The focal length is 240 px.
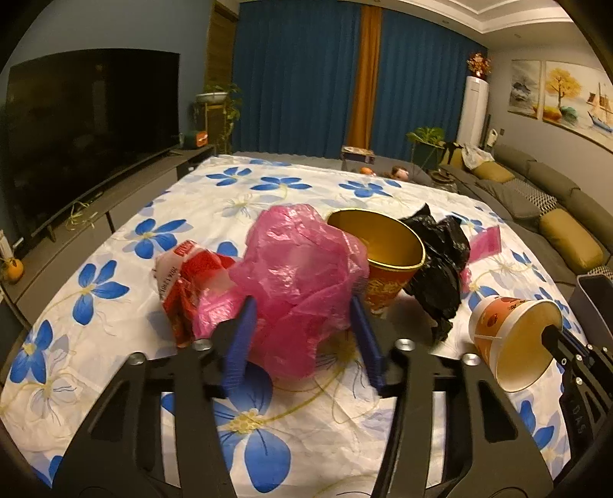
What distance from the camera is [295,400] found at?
133 mm

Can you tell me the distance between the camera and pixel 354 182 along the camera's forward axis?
1.582 ft

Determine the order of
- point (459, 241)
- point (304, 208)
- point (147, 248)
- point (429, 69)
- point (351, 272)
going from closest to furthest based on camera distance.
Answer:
point (351, 272), point (304, 208), point (459, 241), point (147, 248), point (429, 69)

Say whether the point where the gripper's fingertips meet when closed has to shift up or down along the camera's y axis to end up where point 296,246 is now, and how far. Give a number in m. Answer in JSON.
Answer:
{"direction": "up", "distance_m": 0.034}

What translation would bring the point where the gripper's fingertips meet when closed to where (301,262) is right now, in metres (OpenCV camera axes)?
(-0.001, -0.025, -0.014)

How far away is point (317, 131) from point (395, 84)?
1.302m

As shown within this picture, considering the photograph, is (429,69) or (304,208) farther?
(429,69)

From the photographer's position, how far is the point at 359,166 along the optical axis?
5.036 ft

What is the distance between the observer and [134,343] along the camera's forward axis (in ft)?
0.478

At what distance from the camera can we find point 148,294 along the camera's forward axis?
19.2 cm

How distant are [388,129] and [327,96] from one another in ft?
3.073

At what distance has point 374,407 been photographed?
0.421ft

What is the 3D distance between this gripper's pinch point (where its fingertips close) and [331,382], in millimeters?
69

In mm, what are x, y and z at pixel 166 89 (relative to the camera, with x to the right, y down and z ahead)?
(-1024, -1154, 1223)

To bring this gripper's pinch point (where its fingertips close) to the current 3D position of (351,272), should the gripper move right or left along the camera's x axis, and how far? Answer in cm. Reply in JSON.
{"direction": "right", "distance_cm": 2.3}

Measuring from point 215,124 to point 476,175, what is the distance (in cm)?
272.6

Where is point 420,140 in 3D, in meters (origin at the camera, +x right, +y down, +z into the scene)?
(0.683, -0.604, 1.142)

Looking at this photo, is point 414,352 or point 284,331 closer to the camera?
point 414,352

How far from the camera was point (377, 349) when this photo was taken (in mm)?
72

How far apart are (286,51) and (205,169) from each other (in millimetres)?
2959

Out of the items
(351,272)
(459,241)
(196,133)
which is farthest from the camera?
(196,133)

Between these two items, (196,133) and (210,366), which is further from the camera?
(196,133)

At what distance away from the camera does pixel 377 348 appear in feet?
0.240

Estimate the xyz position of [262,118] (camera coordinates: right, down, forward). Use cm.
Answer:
(-57.0, -173.4, 285.4)

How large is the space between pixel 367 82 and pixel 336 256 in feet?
10.663

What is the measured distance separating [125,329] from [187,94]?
7.778ft

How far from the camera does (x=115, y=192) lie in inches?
38.55
